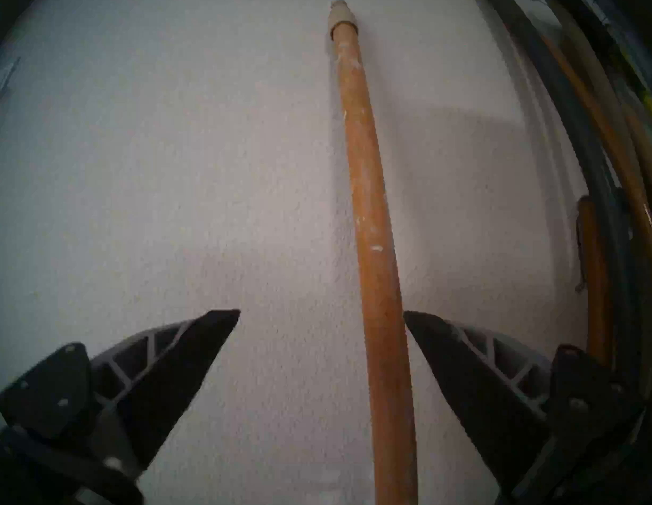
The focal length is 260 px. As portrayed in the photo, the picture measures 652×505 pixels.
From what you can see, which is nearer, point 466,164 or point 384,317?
point 384,317

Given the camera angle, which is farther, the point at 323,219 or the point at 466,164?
the point at 466,164

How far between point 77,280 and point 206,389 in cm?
15.4

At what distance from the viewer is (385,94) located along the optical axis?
25.6 cm

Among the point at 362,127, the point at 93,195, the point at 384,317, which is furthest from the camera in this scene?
the point at 93,195

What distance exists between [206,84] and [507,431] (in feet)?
1.06

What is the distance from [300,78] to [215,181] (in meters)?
0.14

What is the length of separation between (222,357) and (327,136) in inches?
8.67

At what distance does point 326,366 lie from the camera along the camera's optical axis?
21.8 cm

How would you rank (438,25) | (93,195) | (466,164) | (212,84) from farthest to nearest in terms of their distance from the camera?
(438,25)
(466,164)
(212,84)
(93,195)

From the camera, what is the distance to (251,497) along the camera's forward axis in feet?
0.64

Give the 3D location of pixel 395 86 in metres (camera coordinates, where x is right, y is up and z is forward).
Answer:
(0.075, 0.177, 0.259)

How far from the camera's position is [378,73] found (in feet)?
0.85

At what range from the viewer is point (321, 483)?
20.5cm

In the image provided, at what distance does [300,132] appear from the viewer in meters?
0.24

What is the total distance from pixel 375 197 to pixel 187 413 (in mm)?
230

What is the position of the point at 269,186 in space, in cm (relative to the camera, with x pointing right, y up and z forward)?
(-5.1, 6.0, 23.0)

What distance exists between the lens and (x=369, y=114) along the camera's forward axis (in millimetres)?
190

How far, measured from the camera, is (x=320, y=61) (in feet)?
0.82

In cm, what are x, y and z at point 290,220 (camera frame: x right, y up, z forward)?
(-3.1, 2.8, 22.8)

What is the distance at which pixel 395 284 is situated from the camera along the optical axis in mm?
152

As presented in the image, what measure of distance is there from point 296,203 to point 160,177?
0.417ft

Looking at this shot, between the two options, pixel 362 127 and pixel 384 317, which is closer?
pixel 384 317
